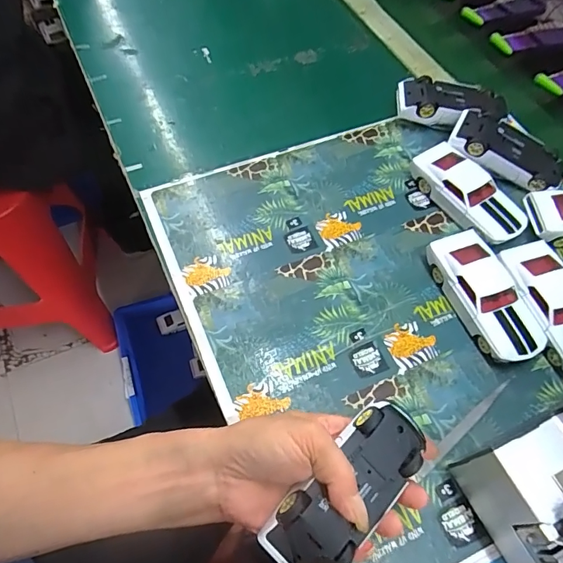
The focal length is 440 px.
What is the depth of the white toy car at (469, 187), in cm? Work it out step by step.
Edges: (423, 152), (517, 237)
Real span ≈ 13.1 cm
Span in the image = √((517 - 423)² + (237 - 152)²) = 127 px
Depth = focal length × real span / span in the image = 440 × 13.1 / 127 = 45.4 cm
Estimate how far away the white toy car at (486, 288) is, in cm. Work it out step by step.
Edges: (446, 236), (526, 360)
Real span ≈ 13.3 cm
Span in the image = √((526 - 446)² + (360 - 236)²) = 148 px
Depth = focal length × real span / span in the image = 440 × 13.3 / 148 = 39.5 cm
